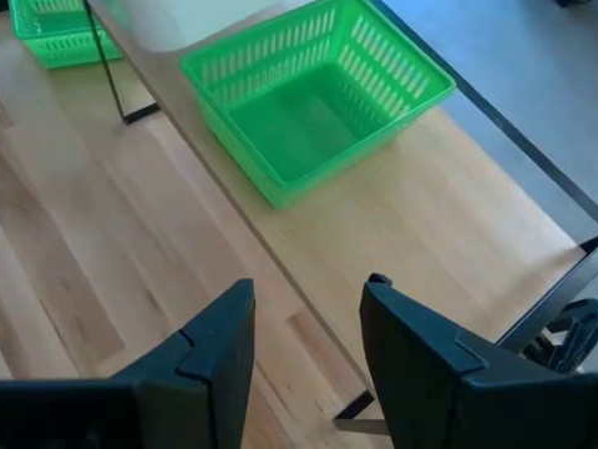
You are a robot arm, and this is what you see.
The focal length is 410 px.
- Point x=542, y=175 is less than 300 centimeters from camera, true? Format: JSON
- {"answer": true}
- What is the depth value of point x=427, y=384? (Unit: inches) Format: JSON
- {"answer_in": 2.8}
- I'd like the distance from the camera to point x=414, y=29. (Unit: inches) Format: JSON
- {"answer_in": 80.3}
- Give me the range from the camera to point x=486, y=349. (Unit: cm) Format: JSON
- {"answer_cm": 7.0}
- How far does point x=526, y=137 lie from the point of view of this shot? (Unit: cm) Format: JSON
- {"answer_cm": 185.5}
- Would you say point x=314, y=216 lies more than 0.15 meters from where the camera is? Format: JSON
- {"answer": true}
